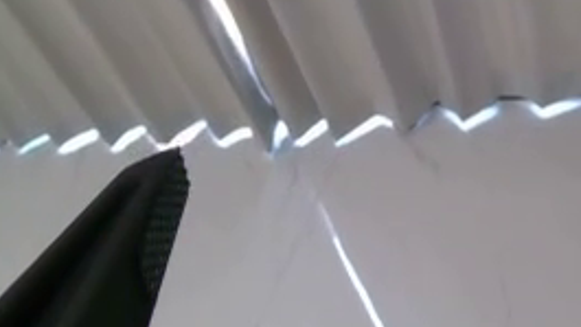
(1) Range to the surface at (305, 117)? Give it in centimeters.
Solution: ~193.2 centimeters
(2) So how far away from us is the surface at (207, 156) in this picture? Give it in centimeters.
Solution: ~202.7 centimeters
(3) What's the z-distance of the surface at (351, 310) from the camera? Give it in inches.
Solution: ~58.3 inches
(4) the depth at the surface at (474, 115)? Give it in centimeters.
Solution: ~174.4 centimeters
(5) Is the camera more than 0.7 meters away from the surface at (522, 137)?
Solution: yes
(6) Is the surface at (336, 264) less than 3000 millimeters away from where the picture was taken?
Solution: yes
